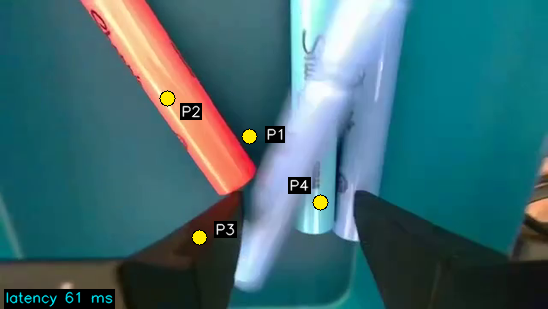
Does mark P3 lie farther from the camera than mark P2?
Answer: No.
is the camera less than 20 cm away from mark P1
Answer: Yes.
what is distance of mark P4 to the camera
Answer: 11.1 cm.
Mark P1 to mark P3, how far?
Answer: 6.0 cm.
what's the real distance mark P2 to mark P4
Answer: 6.8 cm.
